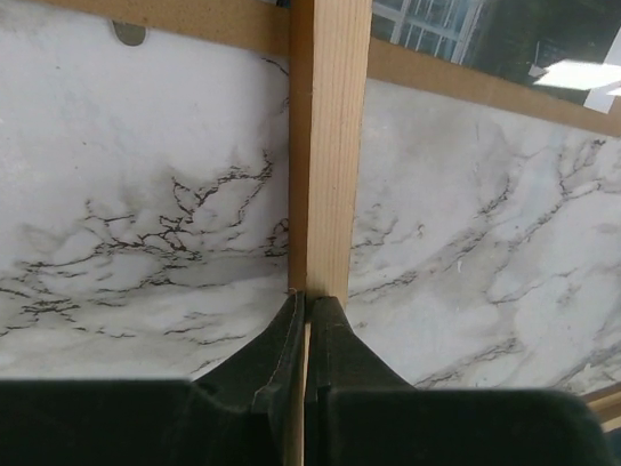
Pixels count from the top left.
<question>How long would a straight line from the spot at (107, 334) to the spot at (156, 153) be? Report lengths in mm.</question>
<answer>Looks like 67 mm.</answer>
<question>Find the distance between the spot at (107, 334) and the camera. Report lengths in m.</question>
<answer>About 0.154 m.</answer>
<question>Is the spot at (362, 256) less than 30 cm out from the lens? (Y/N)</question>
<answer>Y</answer>
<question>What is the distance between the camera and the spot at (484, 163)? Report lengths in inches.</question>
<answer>Its depth is about 6.8 in.</answer>
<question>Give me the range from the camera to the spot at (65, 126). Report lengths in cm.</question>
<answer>Maybe 12.1 cm.</answer>
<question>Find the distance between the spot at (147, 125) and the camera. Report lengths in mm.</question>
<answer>127 mm or so.</answer>
